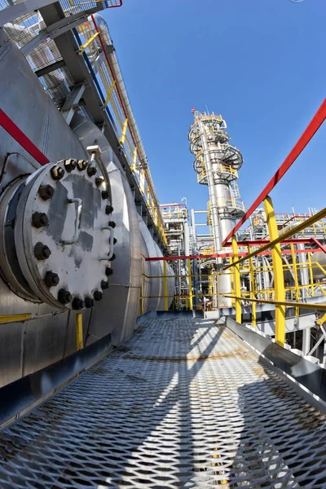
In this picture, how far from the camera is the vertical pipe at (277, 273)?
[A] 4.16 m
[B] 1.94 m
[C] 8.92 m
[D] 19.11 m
B
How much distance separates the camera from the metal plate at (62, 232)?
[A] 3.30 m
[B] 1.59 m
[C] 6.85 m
B
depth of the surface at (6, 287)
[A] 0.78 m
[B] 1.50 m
B
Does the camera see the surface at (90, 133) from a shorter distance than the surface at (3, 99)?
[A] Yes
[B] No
B
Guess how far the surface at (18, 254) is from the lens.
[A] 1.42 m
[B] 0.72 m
A
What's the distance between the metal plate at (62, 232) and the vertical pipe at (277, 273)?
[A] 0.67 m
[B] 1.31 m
B
